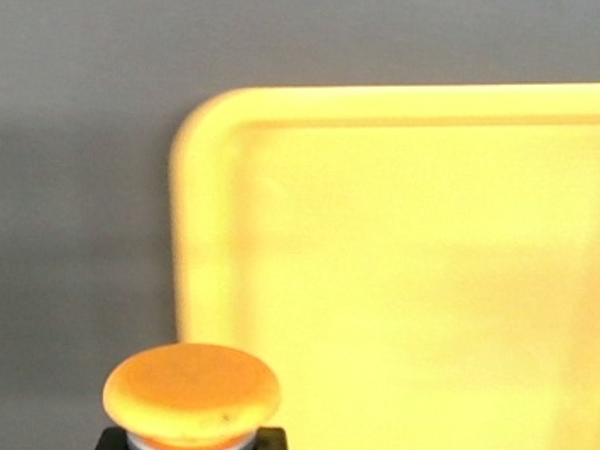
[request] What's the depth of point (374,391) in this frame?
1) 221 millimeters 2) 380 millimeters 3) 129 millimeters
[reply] 2
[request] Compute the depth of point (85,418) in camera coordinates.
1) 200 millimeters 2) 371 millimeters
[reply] 2
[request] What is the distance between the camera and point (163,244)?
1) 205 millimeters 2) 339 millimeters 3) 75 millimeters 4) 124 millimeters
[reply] 2
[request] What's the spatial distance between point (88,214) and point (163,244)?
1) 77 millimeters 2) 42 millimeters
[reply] 2
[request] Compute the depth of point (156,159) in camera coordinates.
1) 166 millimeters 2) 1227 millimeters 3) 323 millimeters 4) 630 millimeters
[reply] 3
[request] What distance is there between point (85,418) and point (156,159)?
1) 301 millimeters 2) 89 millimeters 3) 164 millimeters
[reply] 3
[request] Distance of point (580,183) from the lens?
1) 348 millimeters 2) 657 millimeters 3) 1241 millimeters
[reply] 1
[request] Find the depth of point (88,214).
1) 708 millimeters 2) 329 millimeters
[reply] 2
